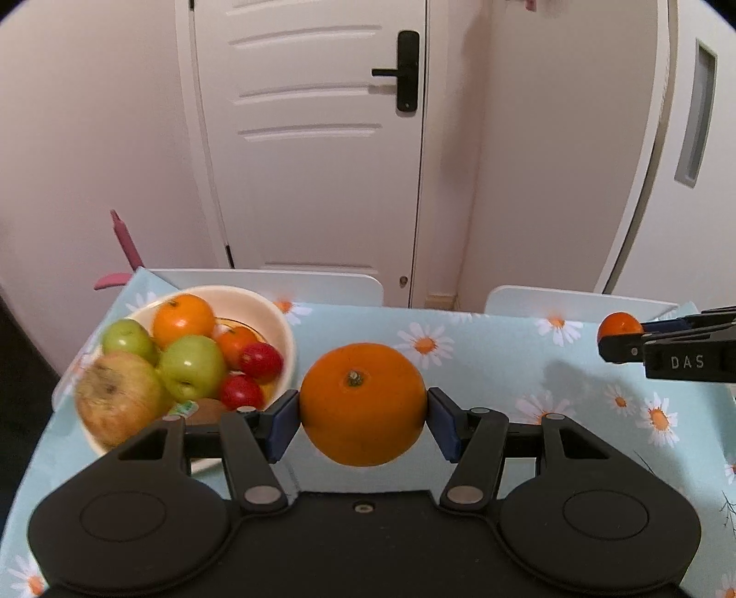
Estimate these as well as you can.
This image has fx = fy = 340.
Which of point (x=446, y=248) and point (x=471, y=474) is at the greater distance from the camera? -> Point (x=446, y=248)
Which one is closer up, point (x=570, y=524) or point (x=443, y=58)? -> Point (x=570, y=524)
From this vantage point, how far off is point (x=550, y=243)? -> 532 mm
